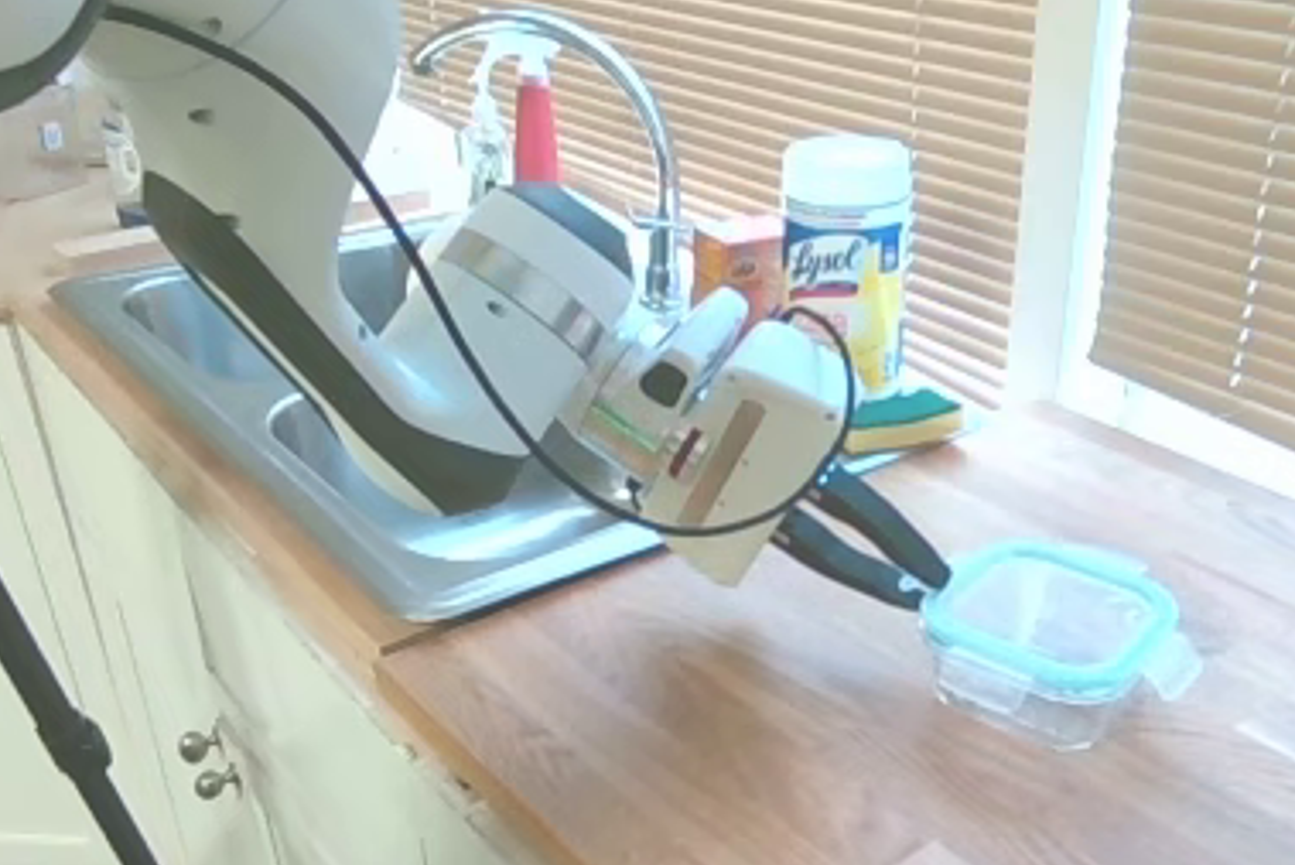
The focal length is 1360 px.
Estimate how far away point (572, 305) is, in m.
0.68
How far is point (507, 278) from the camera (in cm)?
66.4
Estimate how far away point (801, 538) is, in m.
0.81
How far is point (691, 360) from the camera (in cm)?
71.5
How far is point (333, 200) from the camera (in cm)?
54.0
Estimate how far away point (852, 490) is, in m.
0.78
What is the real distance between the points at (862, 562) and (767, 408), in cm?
13.1
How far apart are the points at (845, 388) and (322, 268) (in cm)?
27.8
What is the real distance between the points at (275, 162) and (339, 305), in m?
0.09
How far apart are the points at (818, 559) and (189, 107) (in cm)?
43.6
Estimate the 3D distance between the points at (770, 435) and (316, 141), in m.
0.30
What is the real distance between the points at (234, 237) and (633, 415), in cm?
26.8
